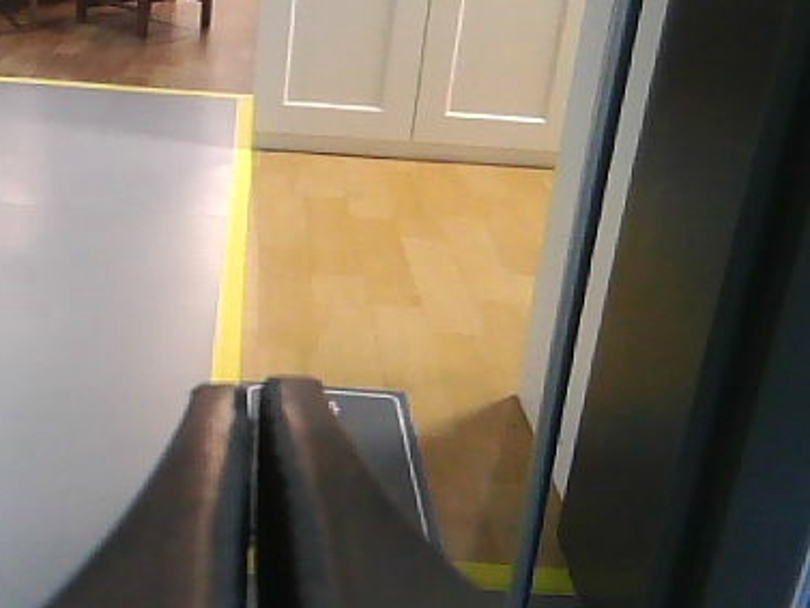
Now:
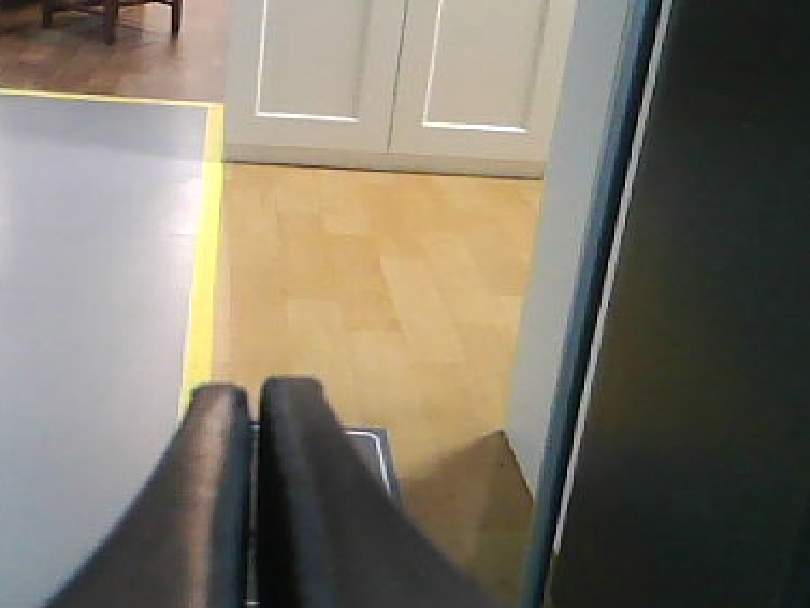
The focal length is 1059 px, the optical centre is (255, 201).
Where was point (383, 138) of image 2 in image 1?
[407, 127]
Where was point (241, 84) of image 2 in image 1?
[270, 76]
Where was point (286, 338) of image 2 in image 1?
[312, 310]
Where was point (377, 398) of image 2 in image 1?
[397, 365]
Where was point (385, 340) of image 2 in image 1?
[406, 314]
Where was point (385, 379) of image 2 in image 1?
[405, 348]
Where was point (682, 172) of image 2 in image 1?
[675, 138]
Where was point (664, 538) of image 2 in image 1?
[656, 469]
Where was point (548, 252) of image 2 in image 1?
[560, 225]
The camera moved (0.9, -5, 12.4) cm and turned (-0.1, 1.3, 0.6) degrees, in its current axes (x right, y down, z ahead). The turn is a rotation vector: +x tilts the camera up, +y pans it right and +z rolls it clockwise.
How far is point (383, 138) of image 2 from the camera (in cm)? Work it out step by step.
Match in image 1: (407, 127)
Lens distortion: small
With the camera's turn undone = (407, 127) rotated by (0.1, -1.3, -0.6) degrees = (382, 124)
Shift in y = 124 - 138 = -14 px
Pixels from centre = 124 - 201 = -77 px
Depth = (focal length × move down - pixels from centre × move ahead) / shift = (1059 × (-5) - (-77) × 12.4) / (-14) = (-5295 - (-954.8)) / (-14) = -4340.2 / (-14) = 310.0 cm
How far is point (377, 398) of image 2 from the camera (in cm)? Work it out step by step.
Match in image 1: (397, 365)
Lens distortion: small
With the camera's turn undone = (397, 365) rotated by (0.1, -1.3, -0.6) degrees = (374, 361)
Shift in y = 361 - 398 = -37 px
Pixels from centre = 361 - 201 = 160 px
Depth = (focal length × move down - pixels from centre × move ahead) / shift = (1059 × (-5) - 160 × 12.4) / (-37) = (-5295 - 1984) / (-37) = -7279 / (-37) = 196.7 cm
